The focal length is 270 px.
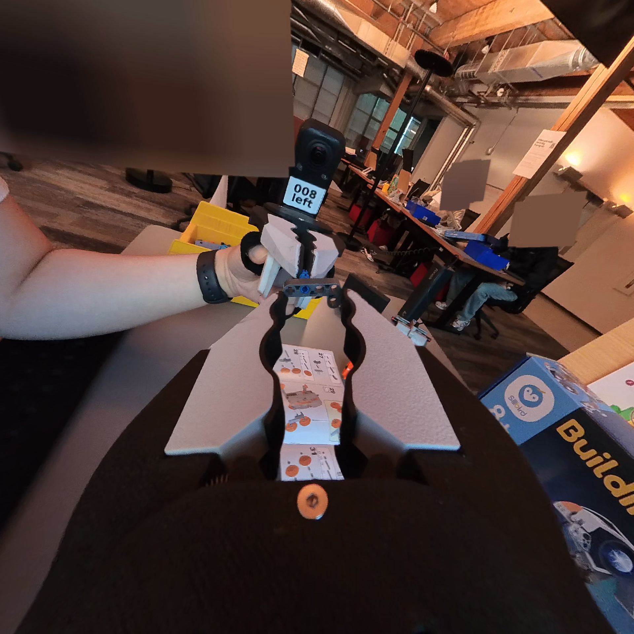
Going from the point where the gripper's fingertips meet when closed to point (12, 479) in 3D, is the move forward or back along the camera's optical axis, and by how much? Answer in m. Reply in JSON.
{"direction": "forward", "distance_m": 0.056}

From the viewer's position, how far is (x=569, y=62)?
2.965 metres

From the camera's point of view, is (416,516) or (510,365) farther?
(510,365)

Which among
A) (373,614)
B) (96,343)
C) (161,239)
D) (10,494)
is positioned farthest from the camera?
(161,239)

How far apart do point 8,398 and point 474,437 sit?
0.371 metres

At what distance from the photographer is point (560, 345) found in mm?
3858

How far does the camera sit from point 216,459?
0.062 meters

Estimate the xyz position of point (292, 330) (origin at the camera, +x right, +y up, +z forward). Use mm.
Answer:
(-49, -26, 523)

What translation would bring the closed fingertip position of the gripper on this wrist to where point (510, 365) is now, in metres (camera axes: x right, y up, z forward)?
(1.879, -0.484, 2.434)

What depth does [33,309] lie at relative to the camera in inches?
10.59

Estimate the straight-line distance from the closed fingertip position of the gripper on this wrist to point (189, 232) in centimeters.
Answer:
50.0

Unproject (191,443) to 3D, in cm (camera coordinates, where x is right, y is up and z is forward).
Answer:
(-3.0, -3.1, 6.4)

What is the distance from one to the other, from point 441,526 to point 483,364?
2774 mm

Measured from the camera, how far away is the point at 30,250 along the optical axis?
0.882 ft

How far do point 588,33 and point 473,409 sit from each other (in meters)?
3.716

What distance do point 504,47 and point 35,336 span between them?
6.487 m

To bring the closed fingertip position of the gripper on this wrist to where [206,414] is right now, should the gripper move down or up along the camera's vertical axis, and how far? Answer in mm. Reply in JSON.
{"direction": "down", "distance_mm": 39}

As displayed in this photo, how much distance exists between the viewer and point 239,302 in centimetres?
51.9

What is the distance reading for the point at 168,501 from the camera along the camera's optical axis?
5.4cm

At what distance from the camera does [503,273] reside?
7.153ft

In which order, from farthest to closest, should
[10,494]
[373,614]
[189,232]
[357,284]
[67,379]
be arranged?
[357,284] → [189,232] → [67,379] → [10,494] → [373,614]

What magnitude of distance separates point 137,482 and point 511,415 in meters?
0.337

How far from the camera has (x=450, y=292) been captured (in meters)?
2.911

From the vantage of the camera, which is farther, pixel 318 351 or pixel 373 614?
pixel 318 351

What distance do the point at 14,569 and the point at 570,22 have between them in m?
3.761

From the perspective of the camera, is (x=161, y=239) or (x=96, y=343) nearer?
(x=96, y=343)

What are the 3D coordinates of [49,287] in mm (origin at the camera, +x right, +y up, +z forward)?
(-274, 30, 272)
